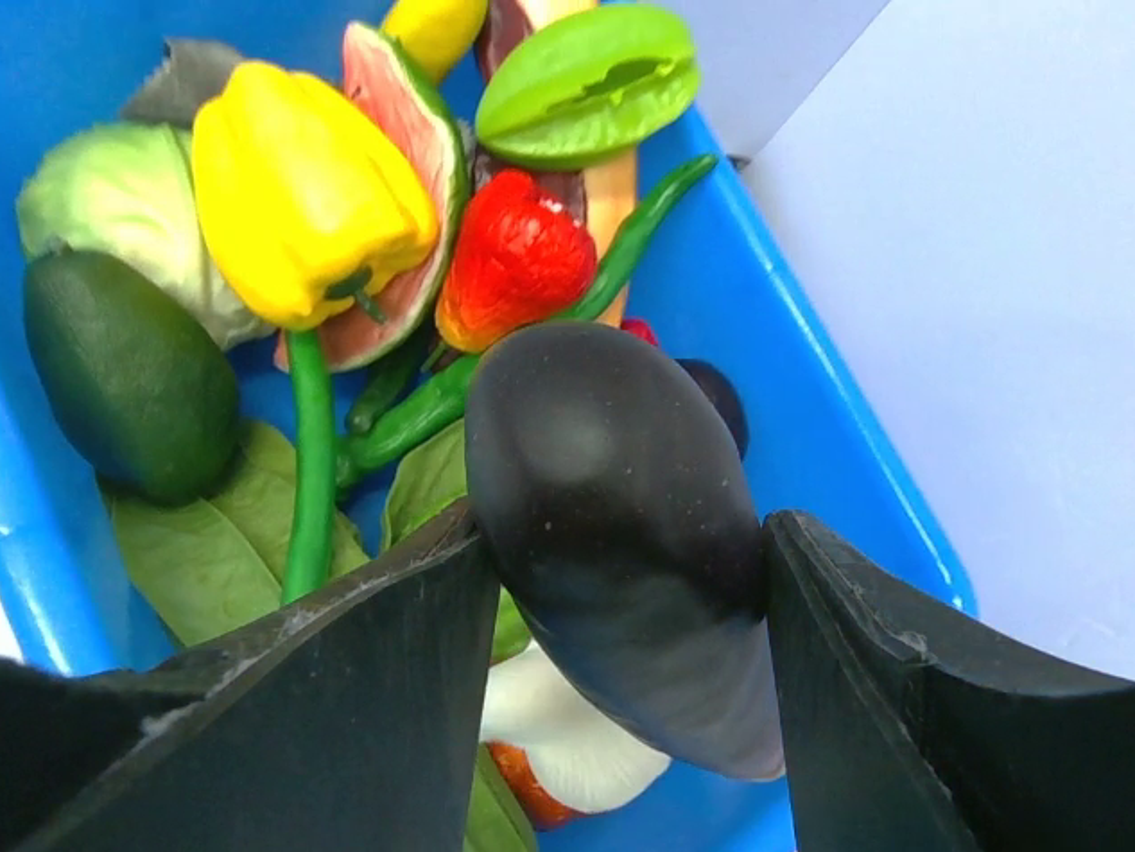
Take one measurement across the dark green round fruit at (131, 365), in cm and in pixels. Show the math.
Actual size ≈ 5.5 cm
Edge pixels: (63, 429), (188, 314)
Size in the image = √((188 − 63)² + (429 − 314)²) = 170 px
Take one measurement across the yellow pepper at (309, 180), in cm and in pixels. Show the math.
Actual size ≈ 7.5 cm
Edge pixels: (215, 261), (374, 126)
Size in the image = √((374 − 215)² + (261 − 126)²) = 209 px
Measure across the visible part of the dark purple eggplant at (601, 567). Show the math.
Actual size ≈ 4.1 cm
Edge pixels: (514, 595), (757, 520)
Size in the image = √((757 − 514)² + (595 − 520)²) = 254 px
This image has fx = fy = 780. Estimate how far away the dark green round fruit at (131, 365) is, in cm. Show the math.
Depth = focal length × actual size ÷ size in the image = 780 × 5.5 ÷ 170 = 25.2 cm
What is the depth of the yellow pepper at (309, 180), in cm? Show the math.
Depth = focal length × actual size ÷ size in the image = 780 × 7.5 ÷ 209 = 28.0 cm
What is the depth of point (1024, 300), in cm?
38.8
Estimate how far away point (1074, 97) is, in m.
0.365
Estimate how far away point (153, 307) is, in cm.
26.4
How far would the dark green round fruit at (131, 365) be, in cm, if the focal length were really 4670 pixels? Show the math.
Depth = focal length × actual size ÷ size in the image = 4670 × 5.5 ÷ 170 = 151.1 cm
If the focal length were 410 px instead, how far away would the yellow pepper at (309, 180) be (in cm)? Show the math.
Depth = focal length × actual size ÷ size in the image = 410 × 7.5 ÷ 209 = 14.7 cm
